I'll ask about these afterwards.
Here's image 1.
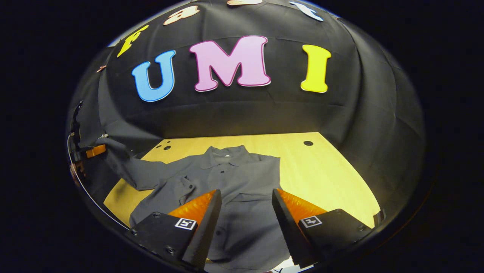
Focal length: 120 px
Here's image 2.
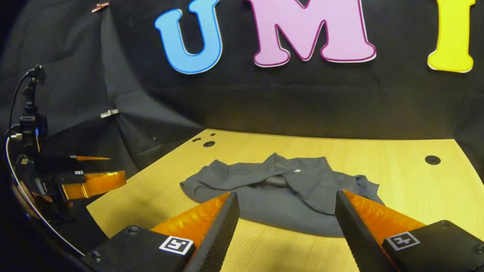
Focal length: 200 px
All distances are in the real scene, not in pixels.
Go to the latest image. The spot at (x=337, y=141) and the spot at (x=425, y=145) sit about 332 millimeters from each other.
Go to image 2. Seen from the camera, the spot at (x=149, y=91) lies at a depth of 902 millimeters.
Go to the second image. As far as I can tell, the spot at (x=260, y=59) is 560 millimeters from the camera.
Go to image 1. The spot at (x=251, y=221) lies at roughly 246 millimeters from the camera.
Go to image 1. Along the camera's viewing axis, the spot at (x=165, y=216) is 63 millimeters out.
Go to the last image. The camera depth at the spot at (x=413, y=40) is 295 millimeters.
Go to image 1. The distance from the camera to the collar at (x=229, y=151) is 581 millimeters.
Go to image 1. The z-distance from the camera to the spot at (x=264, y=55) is 411 millimeters.
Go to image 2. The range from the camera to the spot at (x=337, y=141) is 649 millimeters.
